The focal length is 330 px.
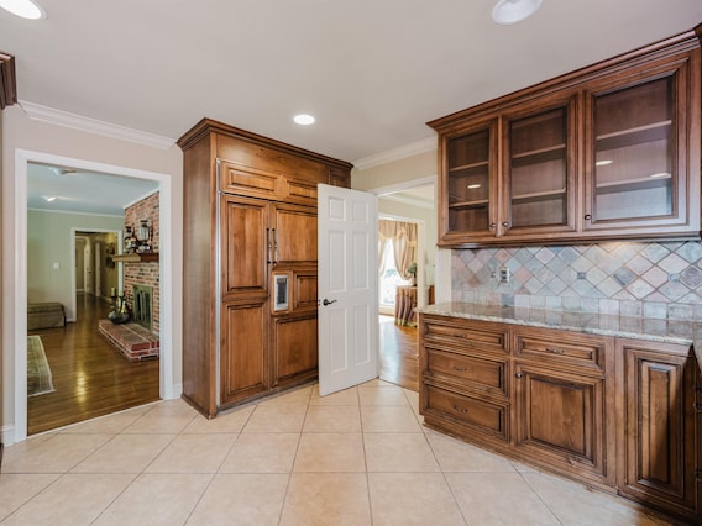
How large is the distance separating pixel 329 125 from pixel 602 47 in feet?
6.10

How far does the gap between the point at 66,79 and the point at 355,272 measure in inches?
106

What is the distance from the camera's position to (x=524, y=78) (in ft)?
7.15

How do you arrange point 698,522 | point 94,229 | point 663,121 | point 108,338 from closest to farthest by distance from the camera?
point 698,522
point 663,121
point 108,338
point 94,229

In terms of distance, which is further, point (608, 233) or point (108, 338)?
point (108, 338)

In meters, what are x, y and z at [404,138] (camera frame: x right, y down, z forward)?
(0.51, -1.19, 3.20)

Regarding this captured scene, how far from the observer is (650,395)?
168 centimetres

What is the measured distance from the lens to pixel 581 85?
213 centimetres

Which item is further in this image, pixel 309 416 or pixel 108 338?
pixel 108 338

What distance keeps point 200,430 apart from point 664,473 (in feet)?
9.38

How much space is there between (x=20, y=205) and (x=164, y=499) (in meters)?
2.31

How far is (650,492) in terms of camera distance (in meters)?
1.70

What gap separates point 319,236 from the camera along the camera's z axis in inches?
124

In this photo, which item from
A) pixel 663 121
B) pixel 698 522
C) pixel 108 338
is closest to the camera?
pixel 698 522

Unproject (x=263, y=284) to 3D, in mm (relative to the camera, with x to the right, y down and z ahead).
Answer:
(-821, 203, 3097)

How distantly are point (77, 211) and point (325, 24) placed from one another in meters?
8.34

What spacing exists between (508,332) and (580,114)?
1.46 metres

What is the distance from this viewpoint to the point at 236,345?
2908 millimetres

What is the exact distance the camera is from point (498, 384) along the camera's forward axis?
2.19 metres

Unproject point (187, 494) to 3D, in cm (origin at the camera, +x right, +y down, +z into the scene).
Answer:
(-92, 130, 184)

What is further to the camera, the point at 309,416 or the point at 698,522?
the point at 309,416

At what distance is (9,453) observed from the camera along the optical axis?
7.24 feet

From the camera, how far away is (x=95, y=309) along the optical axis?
8594mm
